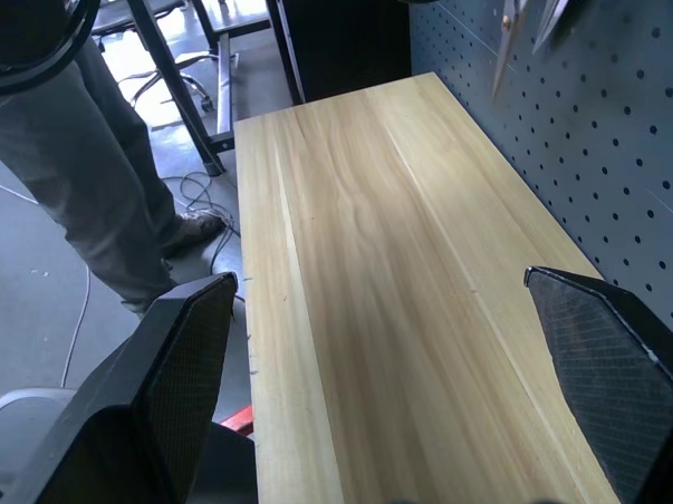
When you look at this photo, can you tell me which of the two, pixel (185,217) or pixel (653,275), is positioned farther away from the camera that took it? pixel (185,217)
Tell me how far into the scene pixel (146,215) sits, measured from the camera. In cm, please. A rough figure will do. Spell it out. ninety-three centimetres
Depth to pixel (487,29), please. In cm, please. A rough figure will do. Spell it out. forty-two centimetres
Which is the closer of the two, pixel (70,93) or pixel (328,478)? pixel (328,478)
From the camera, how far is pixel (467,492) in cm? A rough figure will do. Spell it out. twenty-five centimetres
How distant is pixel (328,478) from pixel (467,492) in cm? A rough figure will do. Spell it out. eight centimetres
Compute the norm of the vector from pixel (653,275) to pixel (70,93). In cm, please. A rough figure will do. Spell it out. eighty-two centimetres
